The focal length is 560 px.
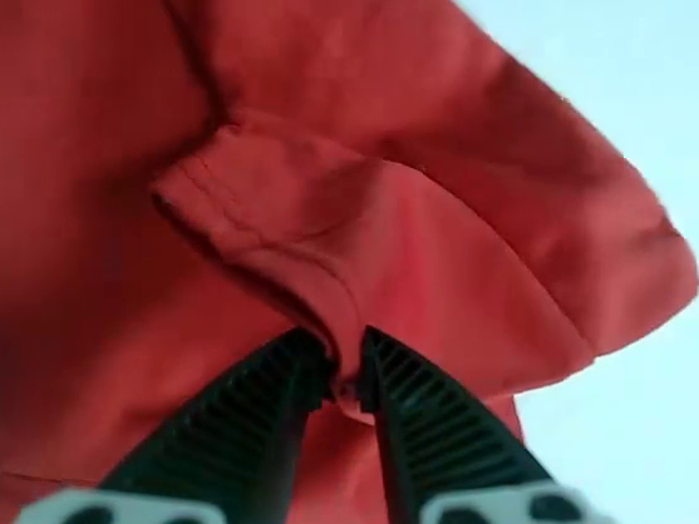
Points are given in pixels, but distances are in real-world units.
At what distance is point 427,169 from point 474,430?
4.00 inches

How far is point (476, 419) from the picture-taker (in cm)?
9.8

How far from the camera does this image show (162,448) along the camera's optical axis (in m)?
0.091

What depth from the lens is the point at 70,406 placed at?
158 mm

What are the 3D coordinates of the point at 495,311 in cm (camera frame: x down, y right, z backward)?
(1.6, 4.7, -18.0)

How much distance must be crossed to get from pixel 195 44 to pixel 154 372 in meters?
0.095

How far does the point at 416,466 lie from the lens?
89mm

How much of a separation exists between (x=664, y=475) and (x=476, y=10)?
0.187 metres

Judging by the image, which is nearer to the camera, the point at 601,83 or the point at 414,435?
the point at 414,435

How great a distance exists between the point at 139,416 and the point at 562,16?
200mm

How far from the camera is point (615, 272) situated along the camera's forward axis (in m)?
0.182

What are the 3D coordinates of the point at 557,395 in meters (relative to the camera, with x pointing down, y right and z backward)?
(0.049, 0.076, -0.204)

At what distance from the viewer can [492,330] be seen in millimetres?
180

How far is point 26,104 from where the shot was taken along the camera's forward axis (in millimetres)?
160

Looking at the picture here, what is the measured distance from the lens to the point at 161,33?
0.167m

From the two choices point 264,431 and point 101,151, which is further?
point 101,151

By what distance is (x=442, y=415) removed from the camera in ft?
0.326

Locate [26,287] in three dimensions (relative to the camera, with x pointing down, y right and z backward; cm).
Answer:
(0.7, -8.8, -16.0)

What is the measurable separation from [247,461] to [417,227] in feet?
0.326

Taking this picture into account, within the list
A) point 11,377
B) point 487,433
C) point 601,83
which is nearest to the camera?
point 487,433

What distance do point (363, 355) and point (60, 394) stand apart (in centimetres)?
8.9

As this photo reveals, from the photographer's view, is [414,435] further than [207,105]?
No

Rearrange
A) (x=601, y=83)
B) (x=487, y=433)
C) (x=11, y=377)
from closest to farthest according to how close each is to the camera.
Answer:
(x=487, y=433) → (x=11, y=377) → (x=601, y=83)
